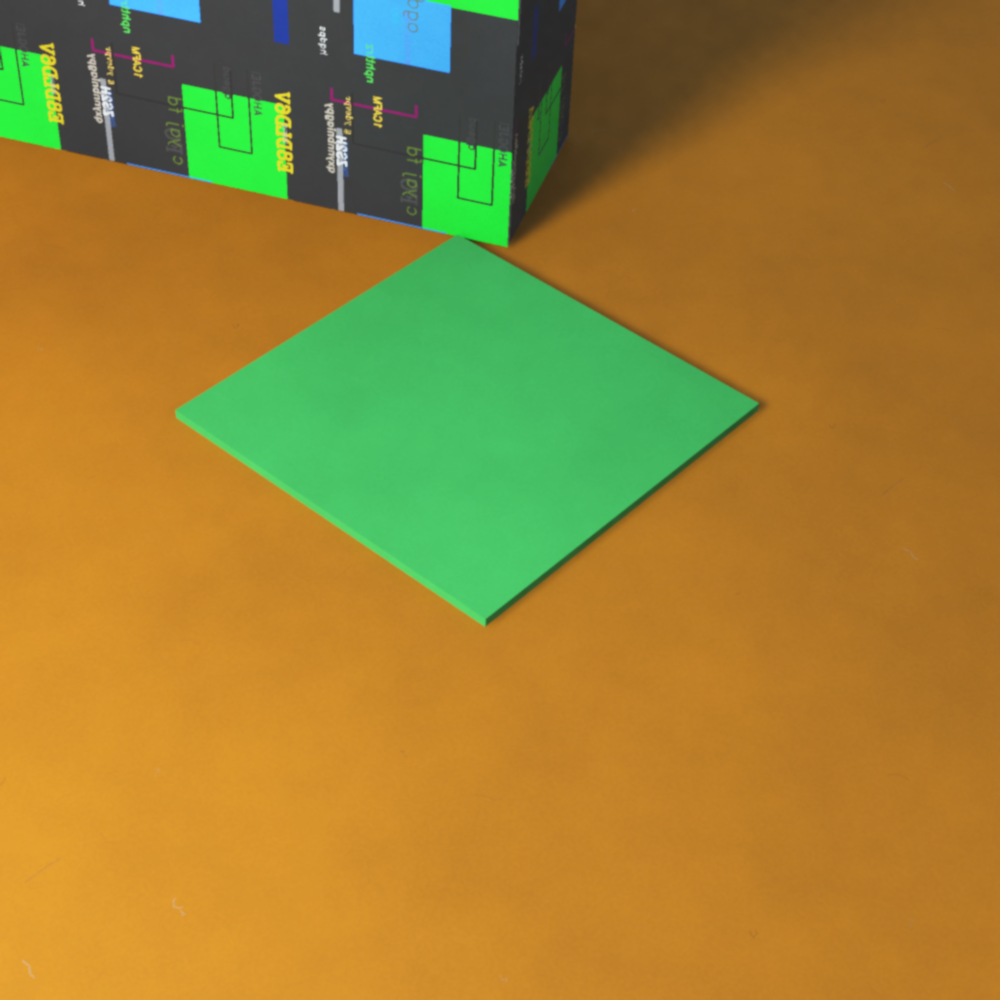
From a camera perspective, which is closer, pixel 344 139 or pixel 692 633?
pixel 692 633

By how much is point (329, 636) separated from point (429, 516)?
0.044 meters

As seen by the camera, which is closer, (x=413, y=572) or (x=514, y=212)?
(x=413, y=572)

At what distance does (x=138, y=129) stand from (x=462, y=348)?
0.126 m

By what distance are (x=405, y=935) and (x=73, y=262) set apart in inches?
9.47

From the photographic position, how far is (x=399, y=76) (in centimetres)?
54.8

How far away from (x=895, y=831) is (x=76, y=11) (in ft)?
1.047

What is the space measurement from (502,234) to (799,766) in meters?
0.197

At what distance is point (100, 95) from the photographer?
0.584 metres

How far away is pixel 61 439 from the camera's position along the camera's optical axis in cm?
51.0

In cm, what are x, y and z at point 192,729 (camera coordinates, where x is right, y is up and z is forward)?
(-6.7, -5.0, 44.2)

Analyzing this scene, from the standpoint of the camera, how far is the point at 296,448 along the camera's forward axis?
50.6 centimetres

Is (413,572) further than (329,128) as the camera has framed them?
No

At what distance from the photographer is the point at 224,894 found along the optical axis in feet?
1.349

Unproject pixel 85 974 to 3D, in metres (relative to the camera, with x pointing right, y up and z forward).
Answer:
(-0.081, -0.092, 0.396)

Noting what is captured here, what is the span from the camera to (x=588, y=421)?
51.8 centimetres

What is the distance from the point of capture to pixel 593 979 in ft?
1.311

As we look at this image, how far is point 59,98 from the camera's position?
58.9cm

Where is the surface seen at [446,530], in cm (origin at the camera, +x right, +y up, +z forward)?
(-1.3, -0.7, 48.7)

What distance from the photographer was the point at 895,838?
1.403ft

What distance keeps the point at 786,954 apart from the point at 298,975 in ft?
0.318
